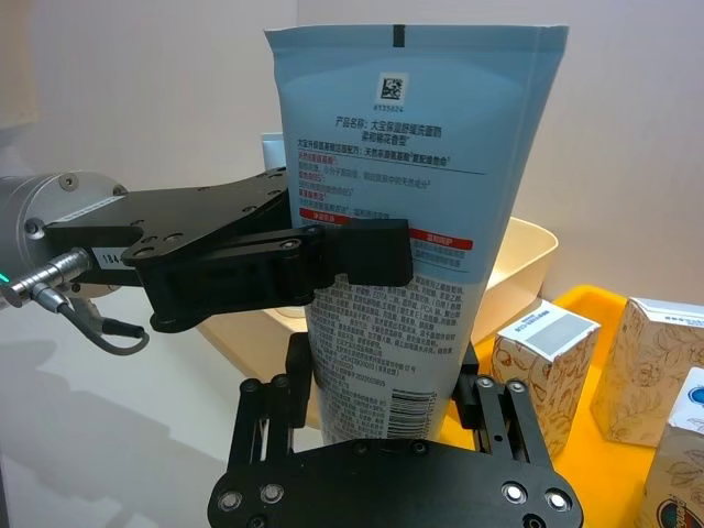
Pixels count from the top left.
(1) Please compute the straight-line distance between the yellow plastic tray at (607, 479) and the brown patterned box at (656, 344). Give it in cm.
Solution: 9.4
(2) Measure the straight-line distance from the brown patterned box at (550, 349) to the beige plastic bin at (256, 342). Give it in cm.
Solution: 20.3
